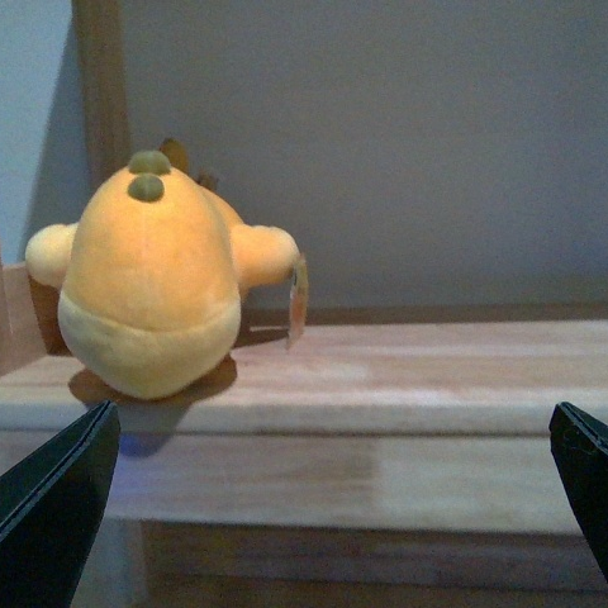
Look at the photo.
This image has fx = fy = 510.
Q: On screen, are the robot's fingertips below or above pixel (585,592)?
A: Above
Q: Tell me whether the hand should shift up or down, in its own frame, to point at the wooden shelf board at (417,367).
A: Down
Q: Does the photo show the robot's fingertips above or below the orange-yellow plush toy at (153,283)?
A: Below
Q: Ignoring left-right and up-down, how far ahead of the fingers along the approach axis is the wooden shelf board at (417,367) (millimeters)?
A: 179 millimeters
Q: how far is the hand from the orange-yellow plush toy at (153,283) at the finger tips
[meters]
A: 0.162 meters
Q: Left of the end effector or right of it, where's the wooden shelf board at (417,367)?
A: Right
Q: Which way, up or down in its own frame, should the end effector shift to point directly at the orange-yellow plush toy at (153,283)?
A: Down
